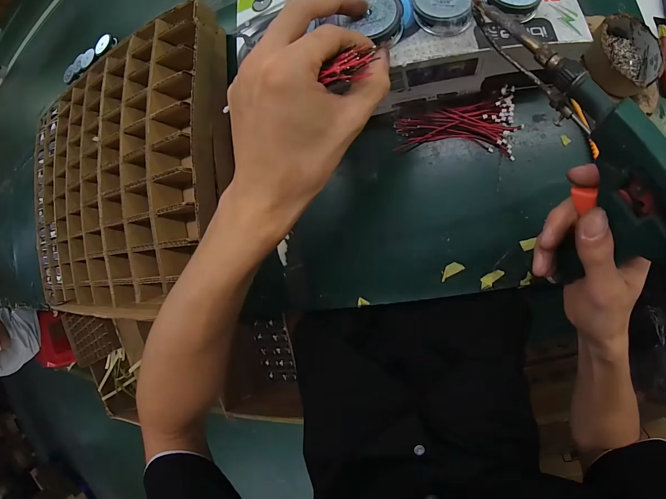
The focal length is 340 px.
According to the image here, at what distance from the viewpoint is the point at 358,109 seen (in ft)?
0.634

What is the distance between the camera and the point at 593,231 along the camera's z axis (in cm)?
14.6

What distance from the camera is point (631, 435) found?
8.95 inches

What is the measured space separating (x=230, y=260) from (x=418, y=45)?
0.197m

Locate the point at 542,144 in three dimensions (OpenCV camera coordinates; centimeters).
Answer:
(20.4, -10.4, 27.8)

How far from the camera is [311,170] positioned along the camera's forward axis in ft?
0.630

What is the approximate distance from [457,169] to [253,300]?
1.010m

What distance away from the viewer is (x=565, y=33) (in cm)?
16.9

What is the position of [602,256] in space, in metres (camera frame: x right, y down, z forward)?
(0.153, 0.007, 0.152)

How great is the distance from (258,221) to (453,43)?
0.594 ft

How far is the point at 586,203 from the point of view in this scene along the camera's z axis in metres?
0.170

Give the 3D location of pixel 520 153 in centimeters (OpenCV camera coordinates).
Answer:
(18.1, -9.4, 28.6)

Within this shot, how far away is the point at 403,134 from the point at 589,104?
20.4cm

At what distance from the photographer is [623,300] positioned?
16.2 centimetres

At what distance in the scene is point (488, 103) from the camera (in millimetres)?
273

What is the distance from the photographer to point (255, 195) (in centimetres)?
19.5
